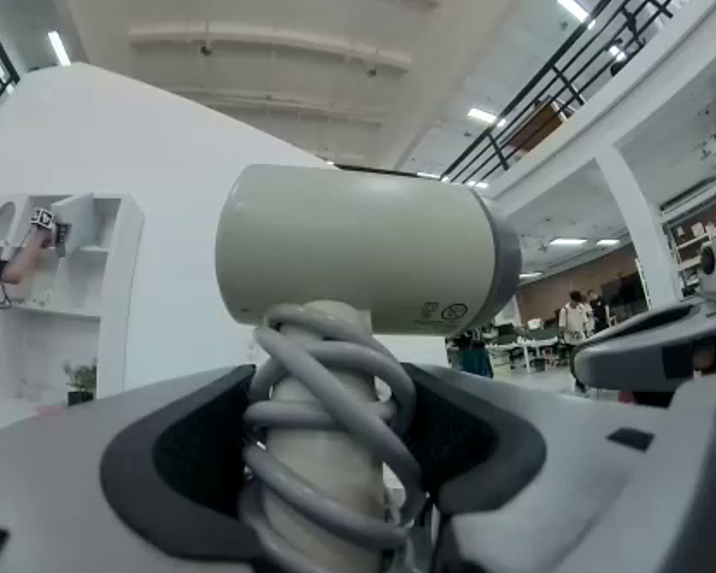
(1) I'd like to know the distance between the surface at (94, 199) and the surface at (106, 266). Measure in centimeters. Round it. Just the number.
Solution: 42
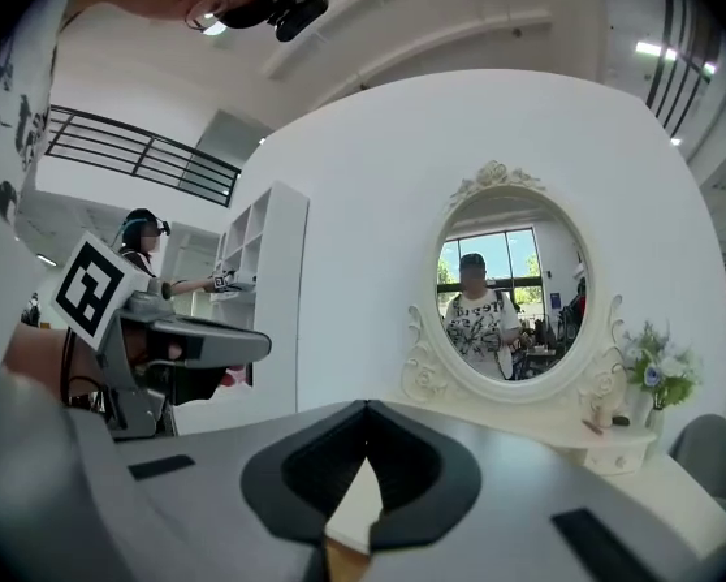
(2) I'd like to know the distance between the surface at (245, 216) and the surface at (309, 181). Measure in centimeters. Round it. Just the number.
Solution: 55
